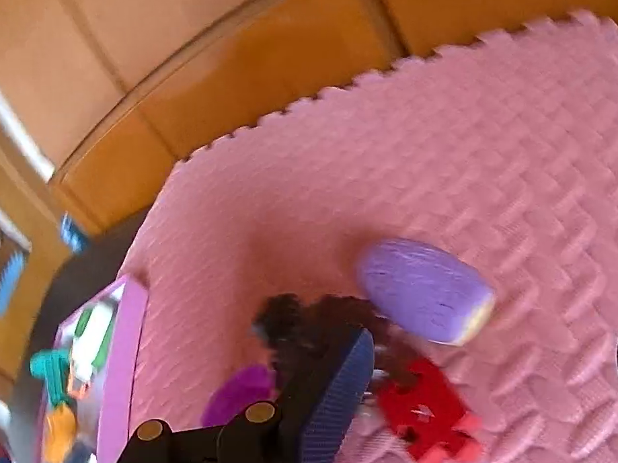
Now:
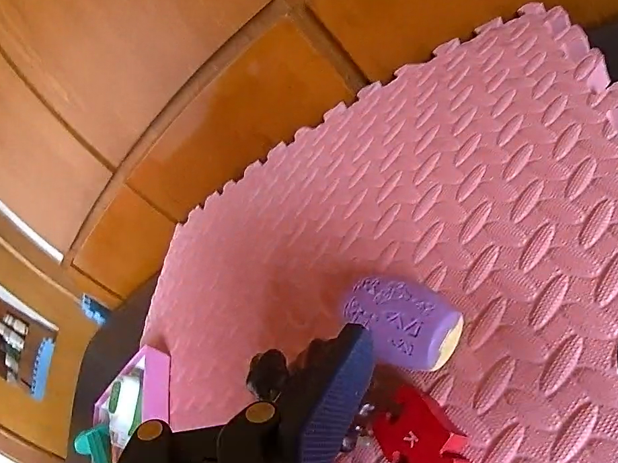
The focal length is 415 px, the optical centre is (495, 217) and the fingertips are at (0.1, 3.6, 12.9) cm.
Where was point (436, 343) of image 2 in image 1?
[464, 317]
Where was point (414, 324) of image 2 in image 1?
[444, 292]
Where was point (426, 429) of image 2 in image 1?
[437, 404]
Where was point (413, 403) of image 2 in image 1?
[427, 376]
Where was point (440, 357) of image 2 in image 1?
[466, 331]
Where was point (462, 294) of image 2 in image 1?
[493, 273]
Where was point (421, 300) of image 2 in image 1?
[452, 269]
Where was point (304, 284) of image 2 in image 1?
[315, 239]
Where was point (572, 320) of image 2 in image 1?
[604, 315]
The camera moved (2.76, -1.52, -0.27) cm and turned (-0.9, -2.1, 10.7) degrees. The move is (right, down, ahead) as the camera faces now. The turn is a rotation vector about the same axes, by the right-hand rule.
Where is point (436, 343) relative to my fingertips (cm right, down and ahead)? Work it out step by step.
Match in image 1: (464, 317)
Lens distortion: small
Without the rotation = (464, 317) rotated by (0.9, 2.1, -10.7) degrees = (498, 313)
Shift in x = 498 - 436 = 62 px
Pixels from centre = 498 - 495 = 3 px
Depth = (focal length × move right - pixels from centre × move ahead) / shift = (415 × 2.76 - 3 × (-0.27)) / 62 = (1145.4 - (-0.81)) / 62 = 1146.21 / 62 = 18.5 cm
Right of the camera ≈ -2.7 cm
Down from the camera ≈ 5.9 cm
From the fingertips = (right, down, depth) - fingertips = (-2.7, 5.9, 18.5) - (0.1, 3.6, 12.9) = (-2.8, 2.3, 5.6) cm
Between the fingers? no
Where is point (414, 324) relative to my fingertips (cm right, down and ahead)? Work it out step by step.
Match in image 1: (444, 292)
Lens distortion: small
Without the rotation = (444, 292) rotated by (0.9, 2.1, -10.7) degrees = (474, 292)
Shift in x = 474 - 414 = 60 px
Pixels from centre = 474 - 495 = -21 px
Depth = (focal length × move right - pixels from centre × move ahead) / shift = (415 × 2.76 - (-21) × (-0.27)) / 60 = (1145.4 - 5.67) / 60 = 1139.73 / 60 = 19.0 cm
Right of the camera ≈ -3.8 cm
Down from the camera ≈ 5.1 cm
From the fingertips = (right, down, depth) - fingertips = (-3.8, 5.1, 19.0) - (0.1, 3.6, 12.9) = (-3.9, 1.5, 6.1) cm
Between the fingers? no
